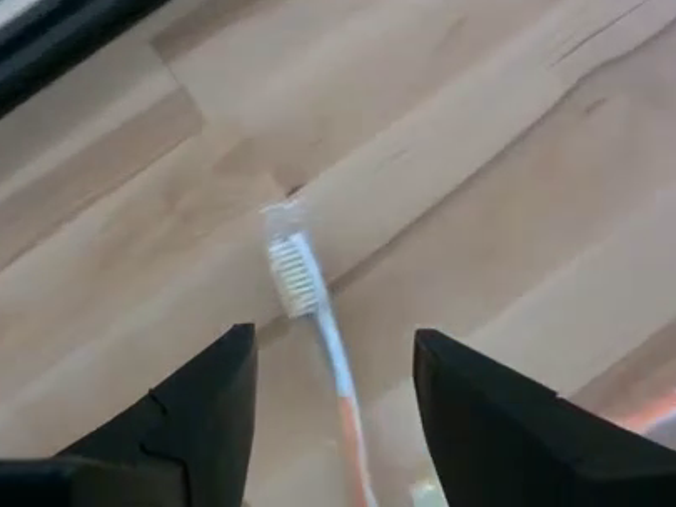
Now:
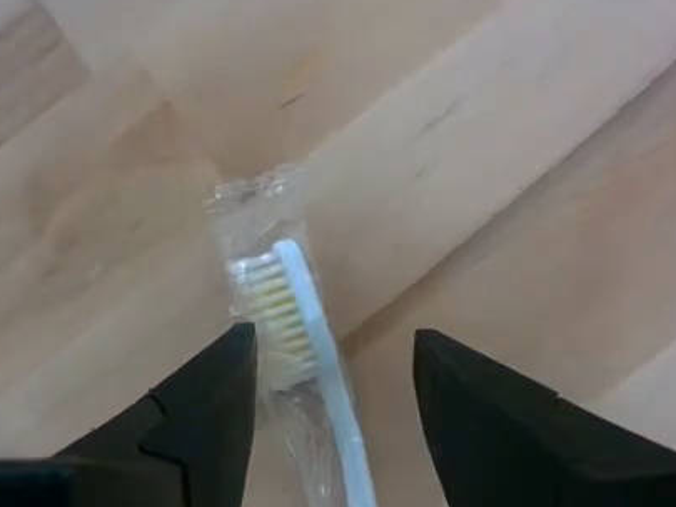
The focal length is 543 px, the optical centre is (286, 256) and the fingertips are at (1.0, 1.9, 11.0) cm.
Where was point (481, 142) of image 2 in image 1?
[415, 173]
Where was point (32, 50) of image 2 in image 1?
[176, 111]
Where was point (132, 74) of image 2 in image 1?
[231, 123]
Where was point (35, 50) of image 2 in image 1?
[178, 111]
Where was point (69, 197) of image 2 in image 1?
[189, 191]
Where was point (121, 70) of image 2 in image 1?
[225, 121]
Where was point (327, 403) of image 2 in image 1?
[321, 325]
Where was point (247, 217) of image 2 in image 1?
[280, 218]
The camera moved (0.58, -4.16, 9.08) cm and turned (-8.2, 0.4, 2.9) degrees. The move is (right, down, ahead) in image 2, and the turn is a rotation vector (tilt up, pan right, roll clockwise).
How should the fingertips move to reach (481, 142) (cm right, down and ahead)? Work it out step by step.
Match in image 1: (415, 173)
Lens distortion: small
With the camera's turn undone = (415, 173) rotated by (8.2, -0.4, -2.9) degrees = (409, 85)
Shift in x = 409 − 481 = -72 px
Pixels from centre = 409 − 286 = 123 px
Depth = (focal length × move right − pixels from centre × move ahead) / shift = (543 × 0.58 − 123 × 9.08) / (-72) = (314.94 − 1116.84) / (-72) = -801.9 / (-72) = 11.1 cm
Right of the camera = (x − centre x) × depth / focal length = (481 − 286) × 11.1 / 543 = 4.0 cm
Down from the camera = (y − centre y) × depth / focal length = (142 − 256) × 11.1 / 543 = -2.3 cm
From the fingertips = (right, down, depth) − fingertips = (4.0, -2.3, 11.1) − (1.0, 1.9, 11.0) = (3.0, -4.2, 0.1) cm
Would the fingertips close on that exact spot? no
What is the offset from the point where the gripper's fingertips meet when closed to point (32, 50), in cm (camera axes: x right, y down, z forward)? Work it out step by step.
Match in image 1: (176, 111)
Lens distortion: small
With the camera's turn undone = (176, 111) rotated by (8.2, -0.4, -2.9) degrees = (157, 30)
Shift in x = 157 − 32 = 125 px
Pixels from centre = 157 − 286 = -129 px
Depth = (focal length × move right − pixels from centre × move ahead) / shift = (543 × 0.58 − (-129) × 9.08) / 125 = (314.94 − (-1171.32)) / 125 = 1486.26 / 125 = 11.9 cm
Right of the camera = (x − centre x) × depth / focal length = (32 − 286) × 11.9 / 543 = -5.6 cm
Down from the camera = (y − centre y) × depth / focal length = (50 − 256) × 11.9 / 543 = -4.5 cm
From the fingertips = (right, down, depth) − fingertips = (-5.6, -4.5, 11.9) − (1.0, 1.9, 11.0) = (-6.6, -6.4, 0.9) cm
Would the fingertips close on that exact spot? no
